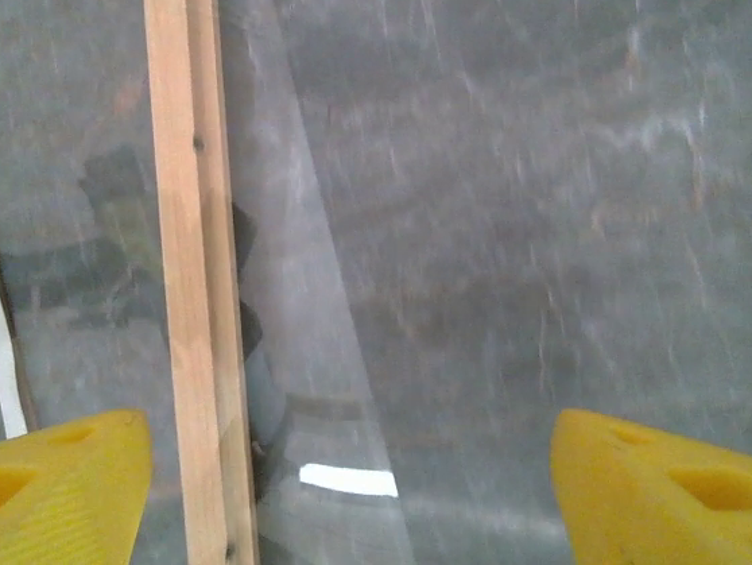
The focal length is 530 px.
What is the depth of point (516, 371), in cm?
18.6
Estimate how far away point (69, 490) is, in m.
0.069
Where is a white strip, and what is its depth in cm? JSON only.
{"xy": [348, 480], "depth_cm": 20.5}
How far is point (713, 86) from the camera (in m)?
0.165
